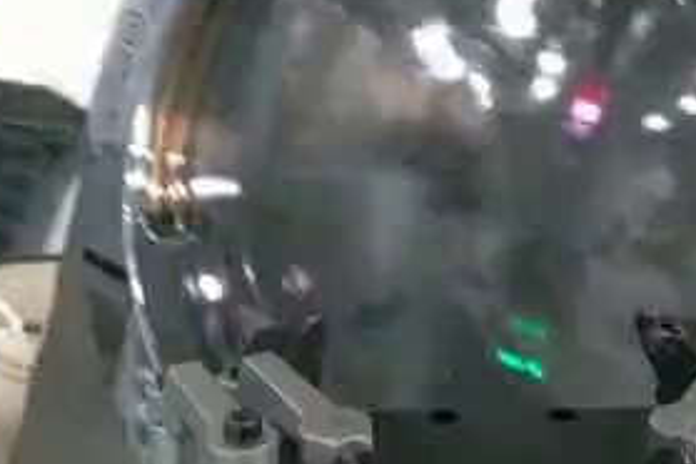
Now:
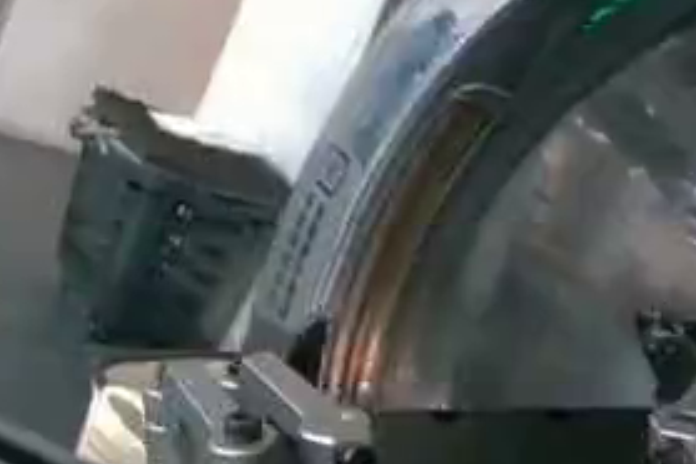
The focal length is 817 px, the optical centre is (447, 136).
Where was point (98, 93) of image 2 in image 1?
out of view
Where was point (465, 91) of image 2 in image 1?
out of view
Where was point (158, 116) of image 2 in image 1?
out of view
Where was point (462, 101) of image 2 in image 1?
out of view
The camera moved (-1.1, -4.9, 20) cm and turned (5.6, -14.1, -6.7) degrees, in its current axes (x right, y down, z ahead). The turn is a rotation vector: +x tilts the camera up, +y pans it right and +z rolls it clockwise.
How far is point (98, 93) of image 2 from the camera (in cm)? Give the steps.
In image 1: out of view, so can't triangulate
Estimated depth ≈ 180.2 cm
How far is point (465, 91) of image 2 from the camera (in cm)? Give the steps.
In image 1: out of view, so can't triangulate
Estimated depth ≈ 35.0 cm
